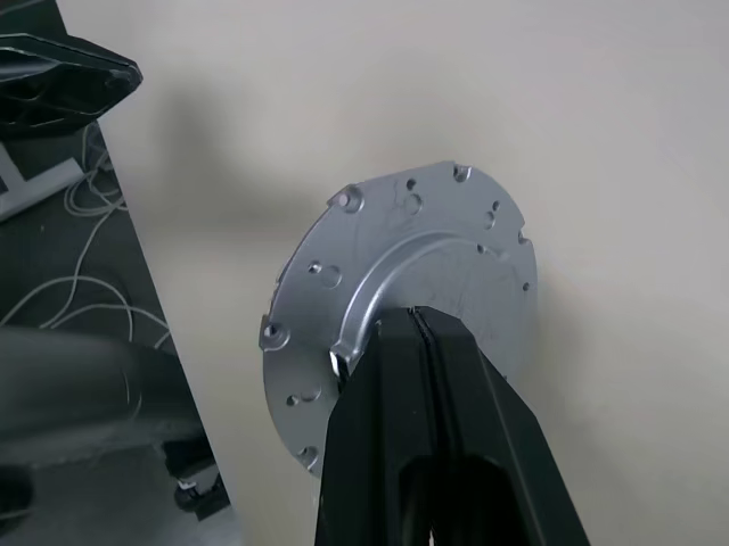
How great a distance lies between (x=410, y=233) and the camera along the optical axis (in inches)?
4.13

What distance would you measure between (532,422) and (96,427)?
38.8 centimetres

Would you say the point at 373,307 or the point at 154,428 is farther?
the point at 154,428

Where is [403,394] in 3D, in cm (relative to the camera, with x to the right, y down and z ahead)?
(0.6, 1.7, 6.4)

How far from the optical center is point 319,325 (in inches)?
3.86

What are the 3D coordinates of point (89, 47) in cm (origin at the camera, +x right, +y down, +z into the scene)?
(-8.1, -6.8, 13.1)

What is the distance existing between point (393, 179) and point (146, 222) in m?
0.18

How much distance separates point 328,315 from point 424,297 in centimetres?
2.3

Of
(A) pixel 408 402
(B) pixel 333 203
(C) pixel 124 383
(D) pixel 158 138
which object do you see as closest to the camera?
(A) pixel 408 402

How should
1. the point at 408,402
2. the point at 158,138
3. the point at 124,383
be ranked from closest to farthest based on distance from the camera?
the point at 408,402
the point at 158,138
the point at 124,383

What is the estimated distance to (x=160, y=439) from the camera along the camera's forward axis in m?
0.44

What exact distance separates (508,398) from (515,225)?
68 millimetres

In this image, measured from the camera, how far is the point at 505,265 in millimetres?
120

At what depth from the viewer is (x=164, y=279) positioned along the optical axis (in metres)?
0.22

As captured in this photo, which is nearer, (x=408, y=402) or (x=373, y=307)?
(x=408, y=402)

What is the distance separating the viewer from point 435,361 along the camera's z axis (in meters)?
0.07

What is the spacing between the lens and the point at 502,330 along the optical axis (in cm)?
12.2

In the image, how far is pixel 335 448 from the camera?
0.202 ft

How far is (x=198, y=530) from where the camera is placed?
2.687 feet

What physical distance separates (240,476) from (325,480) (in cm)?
14.0

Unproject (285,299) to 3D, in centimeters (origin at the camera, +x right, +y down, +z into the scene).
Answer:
(-1.6, 0.5, 9.4)

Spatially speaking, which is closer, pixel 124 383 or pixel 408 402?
pixel 408 402

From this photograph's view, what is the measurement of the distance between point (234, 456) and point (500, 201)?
0.14m
